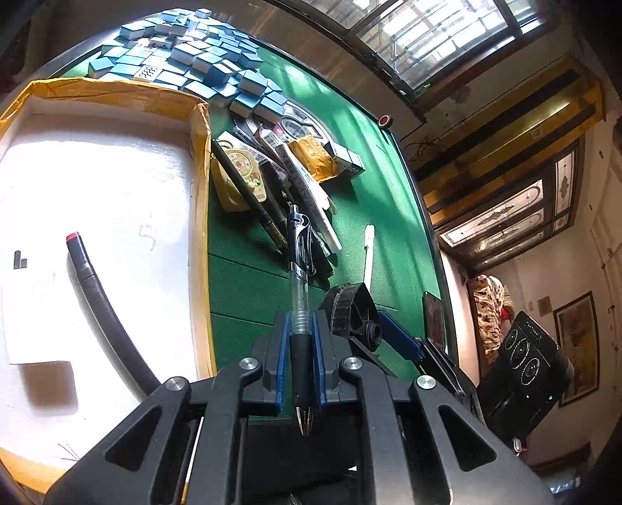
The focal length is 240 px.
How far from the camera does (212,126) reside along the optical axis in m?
0.254

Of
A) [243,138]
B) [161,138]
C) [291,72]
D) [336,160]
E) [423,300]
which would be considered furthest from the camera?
[291,72]

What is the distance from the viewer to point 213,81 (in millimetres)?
261

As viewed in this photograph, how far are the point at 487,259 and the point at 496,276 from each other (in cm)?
37.3

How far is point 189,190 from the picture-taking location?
0.631ft

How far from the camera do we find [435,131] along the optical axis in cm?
136.6

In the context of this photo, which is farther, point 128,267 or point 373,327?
point 373,327

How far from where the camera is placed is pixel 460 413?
0.048 m

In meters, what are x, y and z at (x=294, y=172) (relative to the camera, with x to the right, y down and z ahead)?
(-0.005, -0.093, 0.259)

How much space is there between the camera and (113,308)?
122mm

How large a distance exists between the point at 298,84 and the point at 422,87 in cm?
129.0

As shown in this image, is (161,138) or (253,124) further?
(253,124)

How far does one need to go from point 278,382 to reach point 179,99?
0.252 metres

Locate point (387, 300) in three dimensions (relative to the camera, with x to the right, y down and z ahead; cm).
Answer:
(12.9, 6.6, 32.9)

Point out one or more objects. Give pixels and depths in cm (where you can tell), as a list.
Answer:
- green table (373, 170): 48.6 cm
- yellow-rimmed white box (200, 217): 14.8 cm
- clear-barrelled black pen (298, 279)

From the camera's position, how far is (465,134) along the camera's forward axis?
4.084 ft

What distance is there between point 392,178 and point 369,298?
1.560 ft

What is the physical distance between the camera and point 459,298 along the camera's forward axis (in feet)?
9.330
